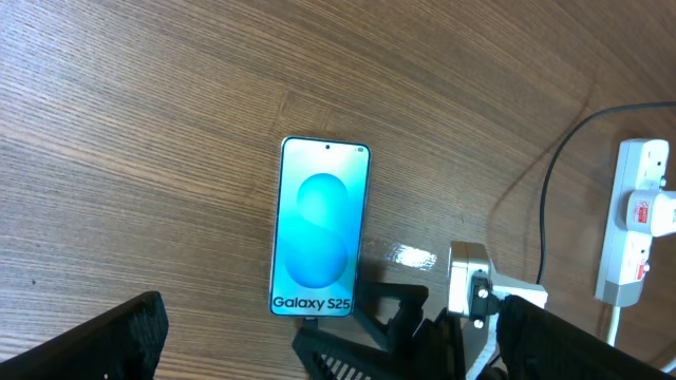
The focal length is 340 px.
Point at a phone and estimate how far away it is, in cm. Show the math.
Position in the image: (324, 167)
Opposite edges: (312, 315), (326, 141)
Size in pixels = √((326 − 312)² + (315 − 141)²) = 175 px
Actual size ≈ 14.4 cm
Distance from the camera = focal length × actual size ÷ size in pixels = 340 × 14.4 ÷ 175 = 28.0 cm
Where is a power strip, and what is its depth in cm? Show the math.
Position in the image: (644, 153)
Opposite edges: (617, 305), (646, 140)
Size in pixels = √((646 − 617)² + (305 − 140)²) = 168 px
Actual size ≈ 20.1 cm
Distance from the camera = focal length × actual size ÷ size in pixels = 340 × 20.1 ÷ 168 = 40.7 cm
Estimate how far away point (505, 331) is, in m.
0.093
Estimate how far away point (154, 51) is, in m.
0.227
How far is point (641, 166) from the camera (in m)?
0.387
